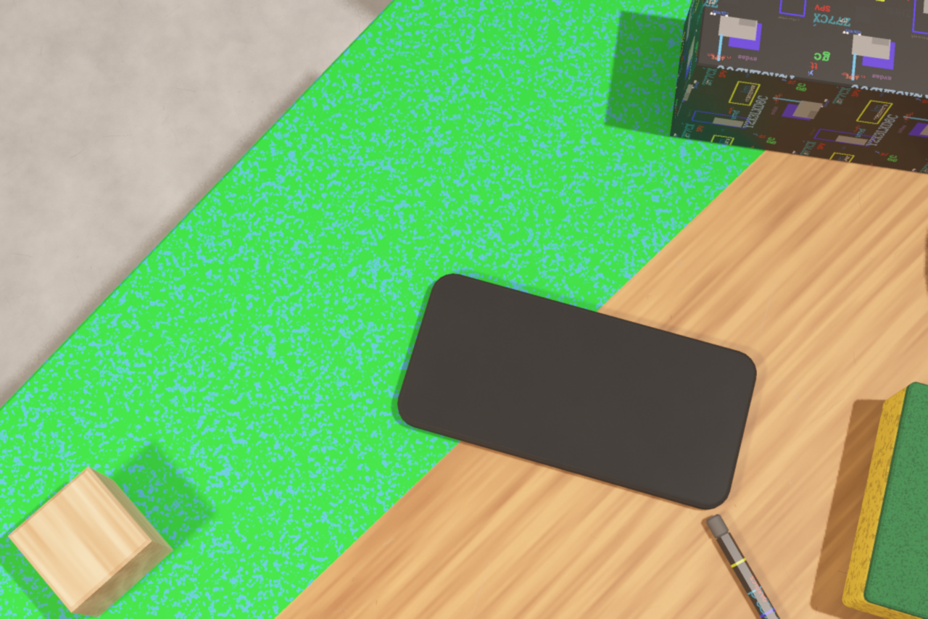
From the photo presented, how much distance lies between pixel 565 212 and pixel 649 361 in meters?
0.083

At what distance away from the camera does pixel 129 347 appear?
59.3cm

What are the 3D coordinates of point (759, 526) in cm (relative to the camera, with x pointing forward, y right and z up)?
(56.9, 13.1, -9.6)

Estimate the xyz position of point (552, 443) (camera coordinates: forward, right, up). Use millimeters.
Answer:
(571, 39, -59)

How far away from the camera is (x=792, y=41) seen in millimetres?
550

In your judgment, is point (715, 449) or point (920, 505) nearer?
point (920, 505)

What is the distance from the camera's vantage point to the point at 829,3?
55.5cm

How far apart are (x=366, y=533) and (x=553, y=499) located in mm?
84

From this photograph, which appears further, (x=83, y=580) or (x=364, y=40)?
(x=364, y=40)

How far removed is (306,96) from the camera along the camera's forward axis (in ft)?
2.059

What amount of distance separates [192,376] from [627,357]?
19.9 centimetres

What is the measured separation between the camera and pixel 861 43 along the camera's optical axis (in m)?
0.550

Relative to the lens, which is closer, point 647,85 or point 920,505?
point 920,505

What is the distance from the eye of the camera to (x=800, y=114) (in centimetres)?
57.6

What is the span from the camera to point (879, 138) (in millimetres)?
587

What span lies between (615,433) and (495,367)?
0.061 meters

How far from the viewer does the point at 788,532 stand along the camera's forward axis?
56.8cm
